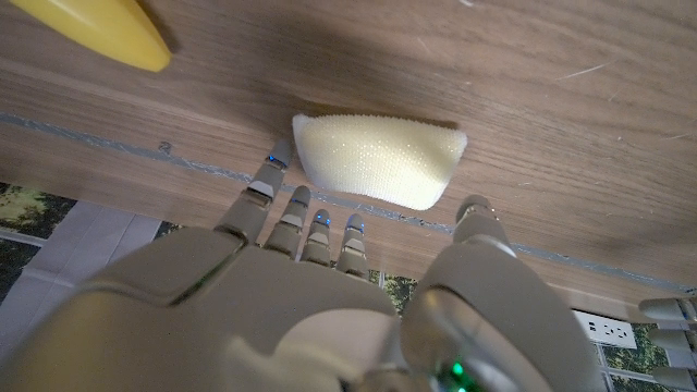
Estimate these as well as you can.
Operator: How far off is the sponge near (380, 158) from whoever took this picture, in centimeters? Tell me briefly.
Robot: Along the camera's viewing axis, the sponge near (380, 158) is 16 cm out.
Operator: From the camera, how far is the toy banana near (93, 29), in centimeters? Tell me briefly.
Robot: The distance from the camera to the toy banana near (93, 29) is 10 cm.
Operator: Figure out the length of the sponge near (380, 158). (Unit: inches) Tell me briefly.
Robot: The longest measurement of the sponge near (380, 158) is around 4 in.
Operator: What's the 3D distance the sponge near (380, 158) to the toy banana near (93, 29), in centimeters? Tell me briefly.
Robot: The distance of the sponge near (380, 158) from the toy banana near (93, 29) is about 15 cm.
